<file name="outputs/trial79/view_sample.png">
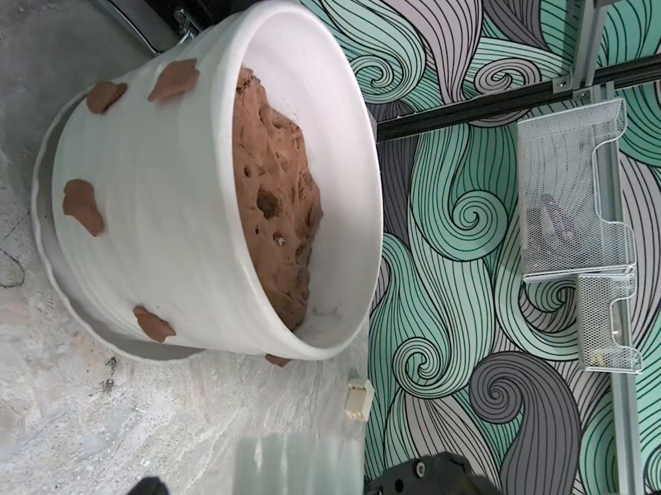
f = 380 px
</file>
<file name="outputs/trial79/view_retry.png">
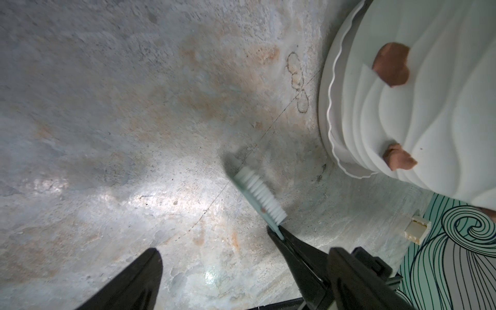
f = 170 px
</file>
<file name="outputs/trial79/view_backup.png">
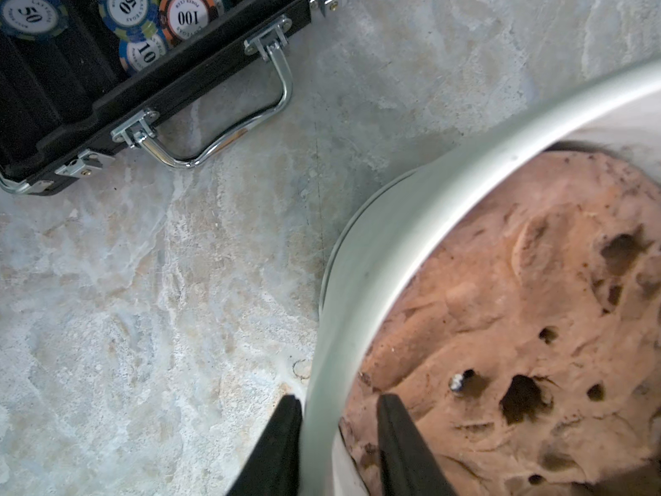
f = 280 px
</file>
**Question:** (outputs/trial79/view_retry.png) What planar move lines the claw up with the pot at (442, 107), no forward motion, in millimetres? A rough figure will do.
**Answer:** right 128 mm / up 64 mm

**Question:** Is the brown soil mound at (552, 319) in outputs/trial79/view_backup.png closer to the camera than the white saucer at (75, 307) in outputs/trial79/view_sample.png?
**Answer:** yes

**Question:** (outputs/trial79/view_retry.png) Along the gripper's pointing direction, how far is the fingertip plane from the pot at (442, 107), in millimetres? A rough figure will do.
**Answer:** 52 mm

